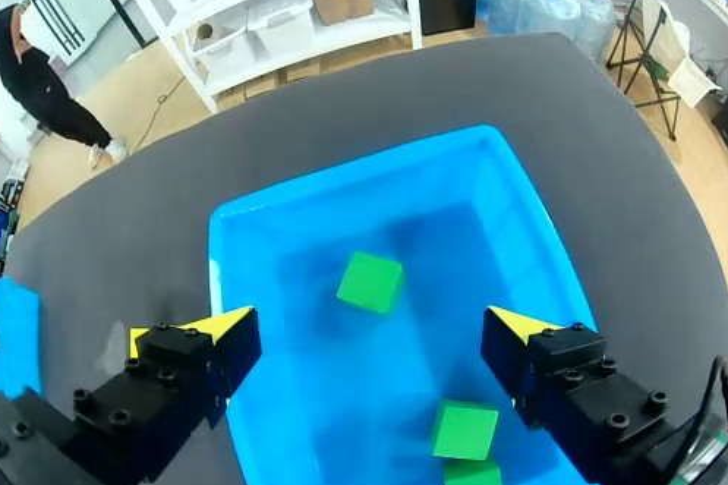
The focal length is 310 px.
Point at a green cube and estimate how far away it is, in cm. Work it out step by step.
Position in the image: (369, 286)
Opposite edges: (345, 274), (398, 291)
Apparent size = √((398 - 345)² + (291 - 274)²) = 56 px
Actual size ≈ 3.1 cm
Depth = focal length · actual size / apparent size = 310 · 3.1 / 56 = 17.2 cm
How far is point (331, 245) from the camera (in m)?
0.211
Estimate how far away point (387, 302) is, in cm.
16.1
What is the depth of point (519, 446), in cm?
13.3
